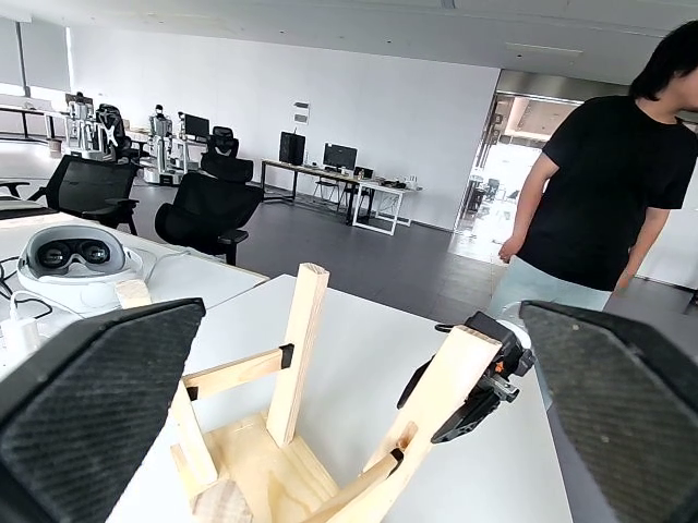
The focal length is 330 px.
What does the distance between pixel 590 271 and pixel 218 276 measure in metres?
1.149

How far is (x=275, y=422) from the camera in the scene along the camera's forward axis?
40.2 centimetres

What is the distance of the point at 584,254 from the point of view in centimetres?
107.3

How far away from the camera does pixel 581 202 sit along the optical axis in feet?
3.421

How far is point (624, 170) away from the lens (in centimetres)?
97.2

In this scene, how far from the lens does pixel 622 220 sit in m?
1.015

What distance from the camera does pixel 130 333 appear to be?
64 millimetres

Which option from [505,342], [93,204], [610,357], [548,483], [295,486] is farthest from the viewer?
[93,204]

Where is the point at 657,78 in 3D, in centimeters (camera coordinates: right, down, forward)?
(82.3, -57.1, 89.0)

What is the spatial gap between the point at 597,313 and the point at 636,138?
1.235 metres

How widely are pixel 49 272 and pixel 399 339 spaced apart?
2.453 ft

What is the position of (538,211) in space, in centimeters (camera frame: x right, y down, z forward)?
(63.3, -26.1, 115.6)

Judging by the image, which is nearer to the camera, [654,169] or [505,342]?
[505,342]

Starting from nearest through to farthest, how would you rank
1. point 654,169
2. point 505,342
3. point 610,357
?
point 610,357
point 505,342
point 654,169

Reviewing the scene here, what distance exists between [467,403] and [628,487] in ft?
0.807

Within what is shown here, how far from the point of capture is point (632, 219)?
1016mm

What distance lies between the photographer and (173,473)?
1.166ft

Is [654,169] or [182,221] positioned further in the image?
[182,221]

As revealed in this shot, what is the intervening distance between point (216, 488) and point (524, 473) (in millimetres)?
394

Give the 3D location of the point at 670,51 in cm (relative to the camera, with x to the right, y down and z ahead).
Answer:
(84.0, -63.1, 85.9)

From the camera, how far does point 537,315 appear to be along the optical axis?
83mm

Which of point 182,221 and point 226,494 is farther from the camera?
point 182,221

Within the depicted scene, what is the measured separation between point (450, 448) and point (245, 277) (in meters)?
0.653
